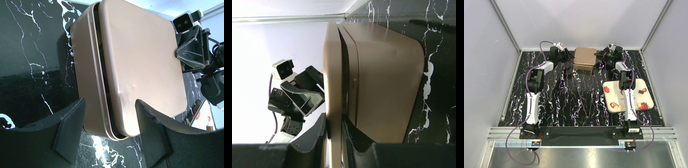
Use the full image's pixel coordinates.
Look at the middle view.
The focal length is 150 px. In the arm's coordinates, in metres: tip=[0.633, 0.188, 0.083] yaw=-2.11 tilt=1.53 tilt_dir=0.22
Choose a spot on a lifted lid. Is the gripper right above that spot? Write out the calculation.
Lifted lid: at (332, 69)
Spot straight below the gripper: (405, 113)
Offset right in the picture: about 0.043 m, ignoring height (the point only appears left of the landing spot because of the viewpoint)
Offset up in the picture: about 0.040 m
Picture right, in the arm's axes = (cos(yaw), sin(yaw)) = (cos(-2.11), sin(-2.11)) = (-0.513, -0.858)
Picture up, in the arm's axes = (-sin(yaw), cos(yaw)) = (0.858, -0.513)
Move = offset right * picture right + offset up * picture up = 0.043 * (-0.513, -0.858) + 0.040 * (0.858, -0.513) = (0.012, -0.057) m
Target = tip + move = (0.633, 0.188) + (0.012, -0.057) = (0.645, 0.131) m
Distance to move = sqrt(0.012^2 + (-0.057)^2) = 0.058 m
Lined up (within 0.02 m)? 0.058 >= 0.02, so no
